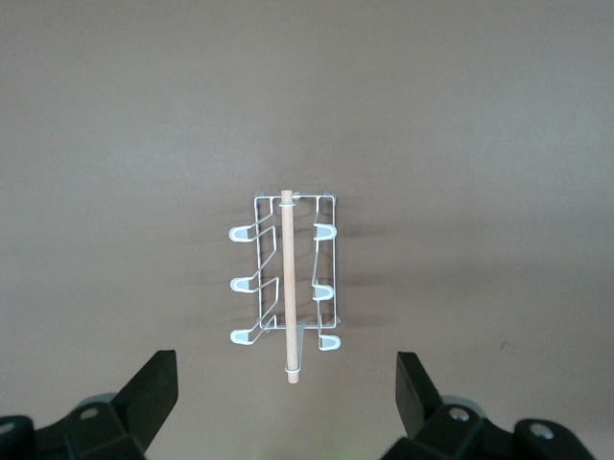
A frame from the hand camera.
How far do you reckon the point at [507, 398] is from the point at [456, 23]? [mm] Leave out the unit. 644
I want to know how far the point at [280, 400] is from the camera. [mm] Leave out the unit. 673
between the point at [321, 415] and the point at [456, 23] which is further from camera point at [321, 415]
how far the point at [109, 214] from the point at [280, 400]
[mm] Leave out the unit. 444
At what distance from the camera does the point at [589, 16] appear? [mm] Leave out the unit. 569
